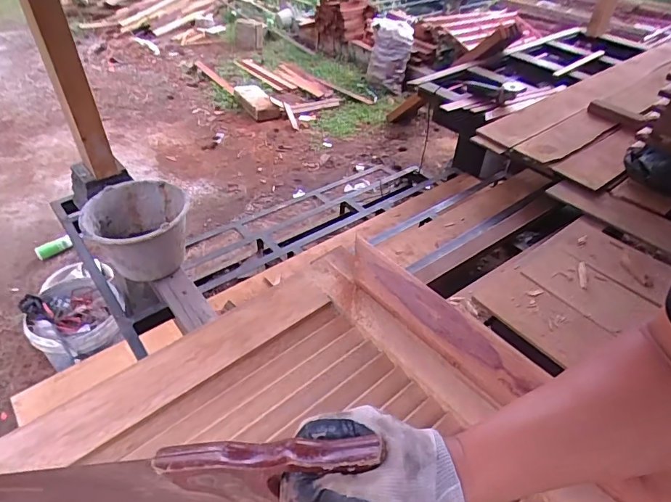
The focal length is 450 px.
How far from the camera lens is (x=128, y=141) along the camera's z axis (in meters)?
2.369

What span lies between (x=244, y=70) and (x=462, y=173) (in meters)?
1.391

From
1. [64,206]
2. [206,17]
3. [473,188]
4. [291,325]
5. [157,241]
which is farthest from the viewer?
[206,17]

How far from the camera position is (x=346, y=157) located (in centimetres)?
290.5

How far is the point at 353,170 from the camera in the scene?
283.0 cm

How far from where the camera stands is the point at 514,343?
3.821 feet

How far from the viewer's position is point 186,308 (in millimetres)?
1201

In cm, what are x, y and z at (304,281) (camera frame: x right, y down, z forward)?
(-4.2, 4.1, 60.7)

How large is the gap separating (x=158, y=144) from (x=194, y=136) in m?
0.202

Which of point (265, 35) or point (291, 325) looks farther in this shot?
point (265, 35)

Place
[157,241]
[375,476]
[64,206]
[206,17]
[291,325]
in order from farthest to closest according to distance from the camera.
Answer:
[206,17]
[64,206]
[157,241]
[291,325]
[375,476]

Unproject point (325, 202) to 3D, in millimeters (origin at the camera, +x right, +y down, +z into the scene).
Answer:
(-55, -271, 2507)

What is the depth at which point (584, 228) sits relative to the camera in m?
1.474

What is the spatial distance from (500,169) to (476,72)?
55.8 cm

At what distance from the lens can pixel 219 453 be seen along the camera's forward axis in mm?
306

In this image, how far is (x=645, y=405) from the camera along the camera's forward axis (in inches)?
12.83

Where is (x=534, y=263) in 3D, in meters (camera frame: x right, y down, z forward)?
(0.605, 0.039, 1.358)

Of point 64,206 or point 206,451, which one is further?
point 64,206

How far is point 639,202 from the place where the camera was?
1.541 metres

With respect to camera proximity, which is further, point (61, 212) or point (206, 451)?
point (61, 212)

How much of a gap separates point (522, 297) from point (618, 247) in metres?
0.404

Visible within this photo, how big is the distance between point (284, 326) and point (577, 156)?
1633 mm

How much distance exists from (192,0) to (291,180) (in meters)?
1.044
